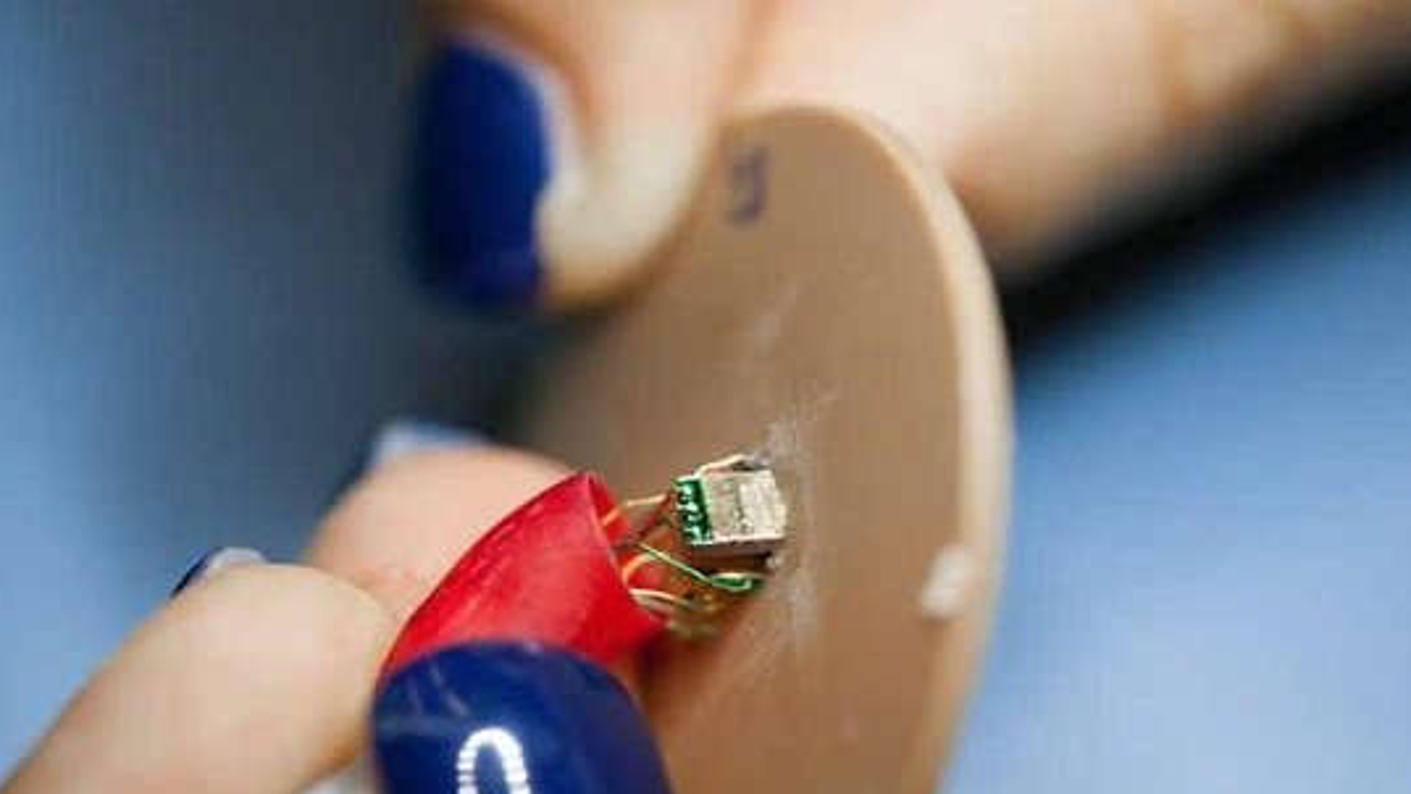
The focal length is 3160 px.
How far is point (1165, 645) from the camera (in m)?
0.194
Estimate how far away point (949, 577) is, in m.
0.136
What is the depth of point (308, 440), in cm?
20.5
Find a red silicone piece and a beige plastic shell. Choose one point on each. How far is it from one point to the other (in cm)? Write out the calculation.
Red silicone piece: pixel (537, 584), depth ≈ 15.2 cm
Beige plastic shell: pixel (871, 490), depth ≈ 14.4 cm
Offset in the image plane ≈ 1.6 cm
Depth offset = 15.2 - 14.4 = 0.8 cm
Straight-line distance = √(offset in the image plane² + depth offset²) = √(1.6² + 0.8²) = 1.8 cm
